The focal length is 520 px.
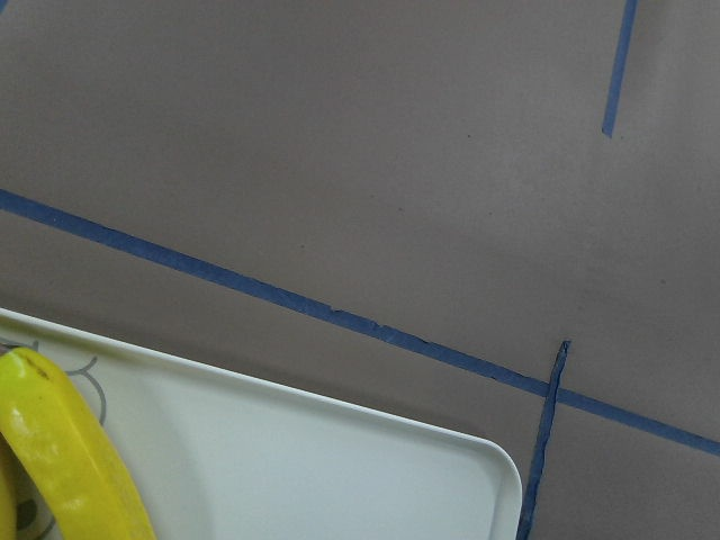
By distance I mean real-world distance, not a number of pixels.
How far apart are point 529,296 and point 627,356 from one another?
3.63 inches

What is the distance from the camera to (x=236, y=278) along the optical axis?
1.006 feet

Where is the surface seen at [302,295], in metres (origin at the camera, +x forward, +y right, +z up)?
(0.317, -0.035, -0.014)

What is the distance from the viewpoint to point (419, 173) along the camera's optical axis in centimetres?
35.3

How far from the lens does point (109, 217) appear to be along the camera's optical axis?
11.41 inches

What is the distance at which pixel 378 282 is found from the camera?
33.3cm

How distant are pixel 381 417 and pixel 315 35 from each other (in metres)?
0.249

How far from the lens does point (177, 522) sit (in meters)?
0.276

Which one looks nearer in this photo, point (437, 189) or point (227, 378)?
point (227, 378)

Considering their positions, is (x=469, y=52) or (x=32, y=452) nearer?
(x=32, y=452)

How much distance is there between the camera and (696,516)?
385 mm

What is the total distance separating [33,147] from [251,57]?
0.136 metres

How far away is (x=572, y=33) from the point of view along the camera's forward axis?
0.414 m

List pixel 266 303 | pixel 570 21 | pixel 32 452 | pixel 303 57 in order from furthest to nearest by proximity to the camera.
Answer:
1. pixel 570 21
2. pixel 303 57
3. pixel 266 303
4. pixel 32 452

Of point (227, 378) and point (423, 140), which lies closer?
point (227, 378)

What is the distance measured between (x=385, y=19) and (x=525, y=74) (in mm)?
115

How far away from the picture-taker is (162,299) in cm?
29.2

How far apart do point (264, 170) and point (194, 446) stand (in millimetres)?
164

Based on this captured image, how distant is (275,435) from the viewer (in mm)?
298

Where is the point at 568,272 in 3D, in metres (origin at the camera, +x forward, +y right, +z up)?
(0.380, 0.151, 0.000)

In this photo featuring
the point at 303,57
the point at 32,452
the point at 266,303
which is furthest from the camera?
the point at 303,57

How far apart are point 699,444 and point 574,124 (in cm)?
26.2

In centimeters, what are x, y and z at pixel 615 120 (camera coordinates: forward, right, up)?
(41.5, 20.3, 12.1)
